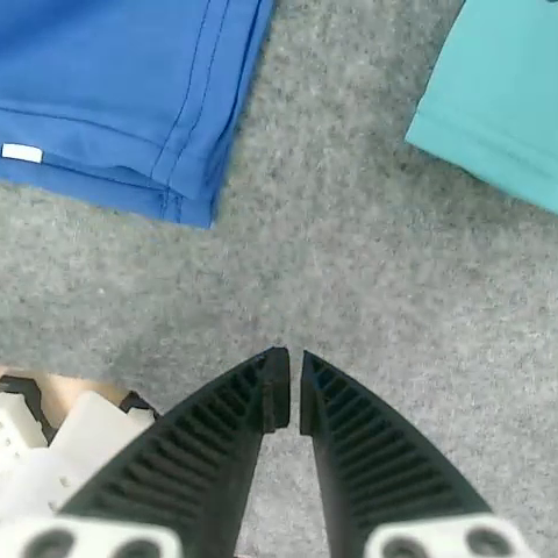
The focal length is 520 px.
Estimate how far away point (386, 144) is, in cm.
22.4
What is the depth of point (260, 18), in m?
0.203
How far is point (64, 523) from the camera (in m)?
0.073
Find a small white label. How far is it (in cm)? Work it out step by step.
Location: (21, 152)
Edges: (2, 149), (43, 156)
Span in the image = sqrt((43 - 2)^2 + (156 - 149)^2) = 42 px
Real span: about 1.6 cm
Distance from the camera = focal length * real span / span in the image = 520 * 1.6 / 42 = 19.8 cm
